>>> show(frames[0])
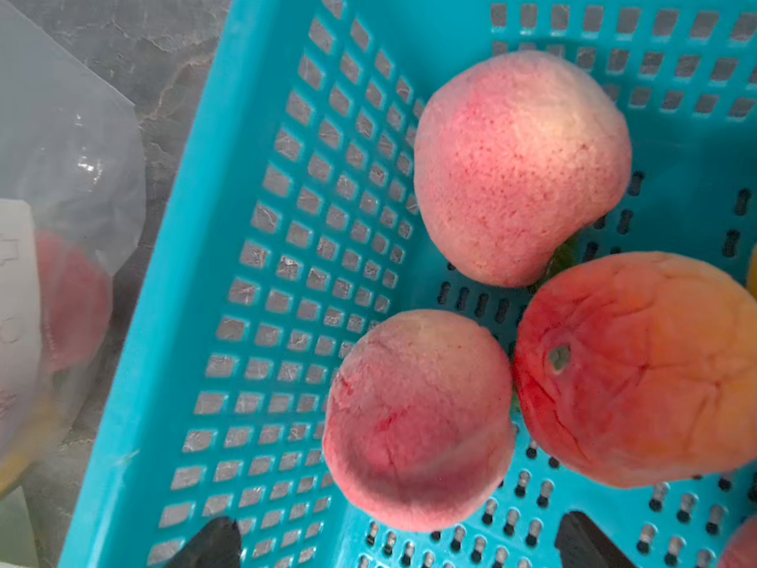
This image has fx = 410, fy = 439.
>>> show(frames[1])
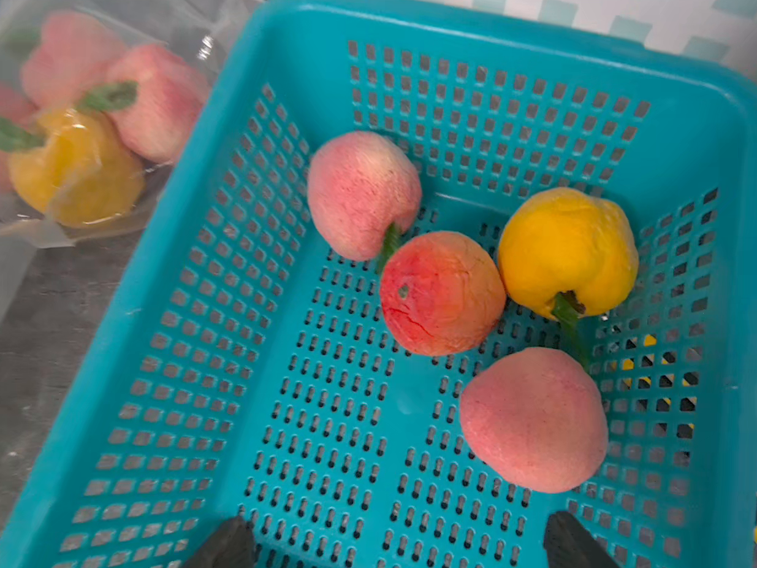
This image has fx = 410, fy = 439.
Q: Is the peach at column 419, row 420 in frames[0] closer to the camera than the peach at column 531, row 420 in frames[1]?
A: Yes.
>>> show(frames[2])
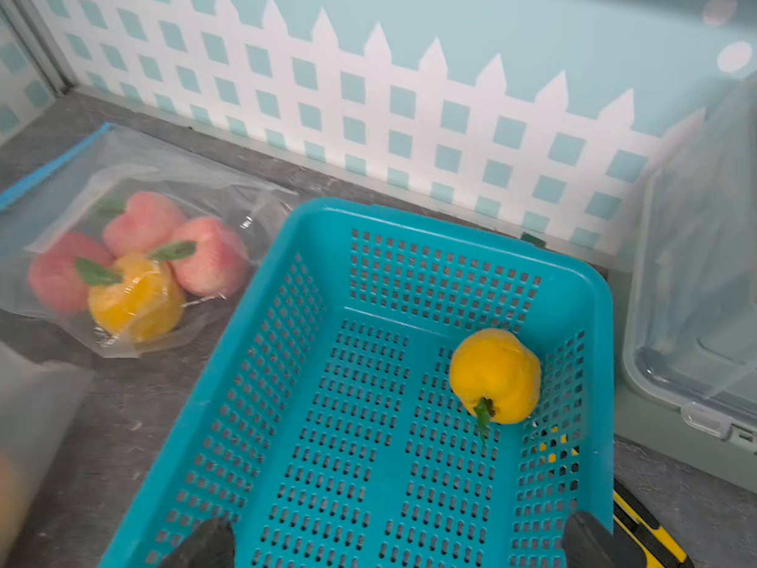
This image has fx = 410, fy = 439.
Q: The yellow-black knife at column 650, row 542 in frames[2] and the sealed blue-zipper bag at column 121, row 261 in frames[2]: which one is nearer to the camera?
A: The yellow-black knife.
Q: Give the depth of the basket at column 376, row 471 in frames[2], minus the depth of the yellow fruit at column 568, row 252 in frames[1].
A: 5.1 inches.
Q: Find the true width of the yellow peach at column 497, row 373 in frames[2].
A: Approximately 2.7 inches.
